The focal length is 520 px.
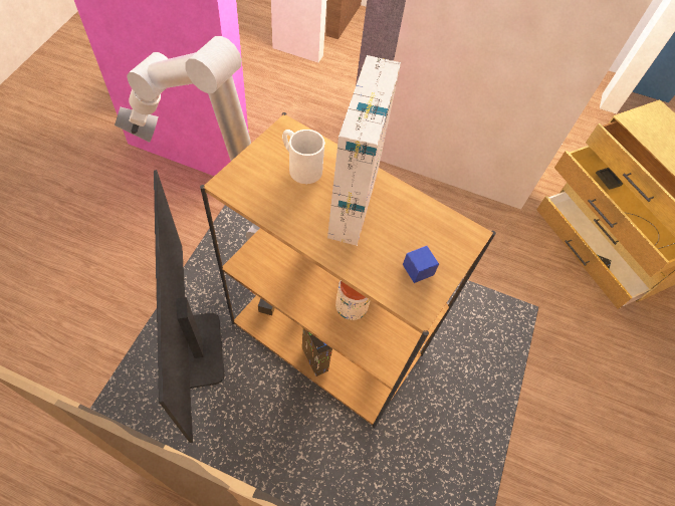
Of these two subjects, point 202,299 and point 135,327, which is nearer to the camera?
point 202,299

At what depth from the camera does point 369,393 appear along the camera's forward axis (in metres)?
1.458

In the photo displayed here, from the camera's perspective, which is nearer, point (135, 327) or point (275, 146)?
point (275, 146)

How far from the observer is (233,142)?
1.259m

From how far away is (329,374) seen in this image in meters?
1.477

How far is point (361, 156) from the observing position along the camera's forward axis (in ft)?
2.501

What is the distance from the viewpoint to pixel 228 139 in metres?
1.254

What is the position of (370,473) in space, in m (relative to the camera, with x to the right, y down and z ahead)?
(0.084, 0.573, 1.361)

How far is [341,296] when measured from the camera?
1.157 metres

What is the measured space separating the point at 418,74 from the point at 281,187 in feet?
5.308

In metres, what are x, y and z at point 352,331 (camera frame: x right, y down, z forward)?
(0.033, 0.183, 1.211)

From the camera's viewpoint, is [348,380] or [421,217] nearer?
[421,217]

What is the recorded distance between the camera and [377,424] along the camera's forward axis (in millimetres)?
1391

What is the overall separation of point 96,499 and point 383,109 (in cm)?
190.7

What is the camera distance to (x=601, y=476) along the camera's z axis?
7.030ft

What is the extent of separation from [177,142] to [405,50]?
4.021 ft

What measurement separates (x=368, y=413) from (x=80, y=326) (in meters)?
1.510
